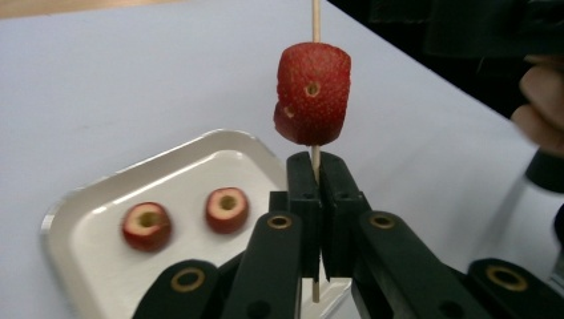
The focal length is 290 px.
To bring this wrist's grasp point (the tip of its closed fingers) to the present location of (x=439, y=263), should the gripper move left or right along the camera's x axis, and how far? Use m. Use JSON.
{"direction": "right", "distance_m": 0.021}

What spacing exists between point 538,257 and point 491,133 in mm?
163

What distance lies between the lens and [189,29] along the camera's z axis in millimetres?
347

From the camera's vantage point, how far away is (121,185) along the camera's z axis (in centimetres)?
19.3

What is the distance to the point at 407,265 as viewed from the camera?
5.6cm

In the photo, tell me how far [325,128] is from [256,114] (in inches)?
8.03

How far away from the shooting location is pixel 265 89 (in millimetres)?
311

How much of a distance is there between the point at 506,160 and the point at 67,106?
446mm

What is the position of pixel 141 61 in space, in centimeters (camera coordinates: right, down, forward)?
(-14.3, -9.9, 29.2)

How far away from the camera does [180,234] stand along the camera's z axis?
18.9cm

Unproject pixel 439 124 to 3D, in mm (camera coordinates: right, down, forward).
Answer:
(189, -43, 345)

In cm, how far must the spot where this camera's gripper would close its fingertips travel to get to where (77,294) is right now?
13.7

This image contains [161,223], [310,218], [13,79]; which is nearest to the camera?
[310,218]

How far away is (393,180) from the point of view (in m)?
0.269

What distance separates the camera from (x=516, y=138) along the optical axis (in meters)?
0.361

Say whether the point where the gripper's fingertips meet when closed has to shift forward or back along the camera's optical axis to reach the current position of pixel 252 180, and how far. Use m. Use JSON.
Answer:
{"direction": "forward", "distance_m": 0.116}

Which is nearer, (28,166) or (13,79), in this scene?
(28,166)

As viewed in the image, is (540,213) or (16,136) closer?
(16,136)

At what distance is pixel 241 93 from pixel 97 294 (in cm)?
20.8

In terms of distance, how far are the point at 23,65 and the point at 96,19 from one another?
101mm

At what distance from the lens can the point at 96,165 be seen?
20.9cm

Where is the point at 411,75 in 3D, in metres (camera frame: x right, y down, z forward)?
(0.183, -0.120, 0.407)

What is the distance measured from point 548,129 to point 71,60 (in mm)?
367

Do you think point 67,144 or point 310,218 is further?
point 67,144

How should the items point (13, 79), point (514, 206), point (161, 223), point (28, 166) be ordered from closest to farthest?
1. point (161, 223)
2. point (28, 166)
3. point (13, 79)
4. point (514, 206)

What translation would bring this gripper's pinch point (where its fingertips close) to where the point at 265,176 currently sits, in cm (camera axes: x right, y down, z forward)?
(-2.3, 0.6, 12.1)

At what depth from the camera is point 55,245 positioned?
0.521 feet
